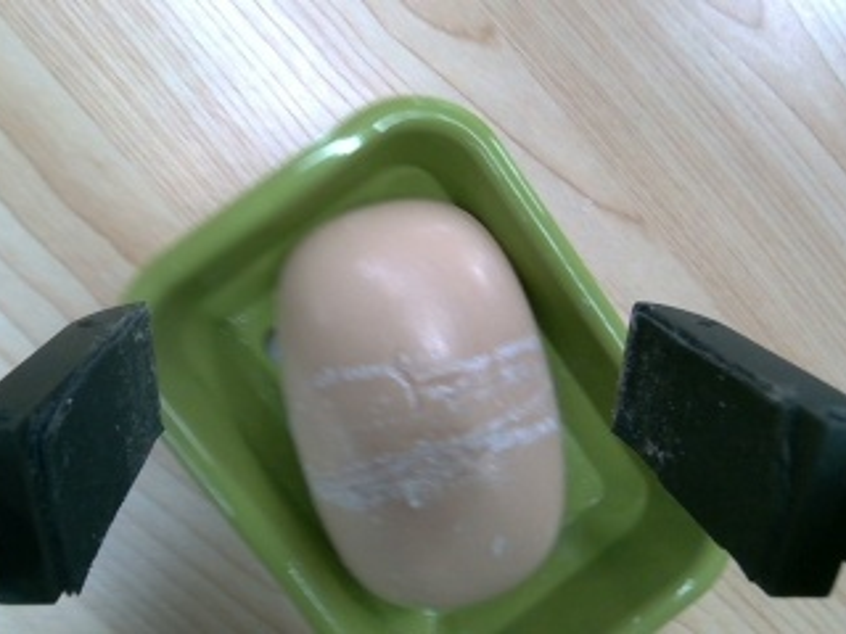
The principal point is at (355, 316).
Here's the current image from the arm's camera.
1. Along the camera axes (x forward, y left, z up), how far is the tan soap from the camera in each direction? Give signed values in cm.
(9.7, -1.0, -1.1)
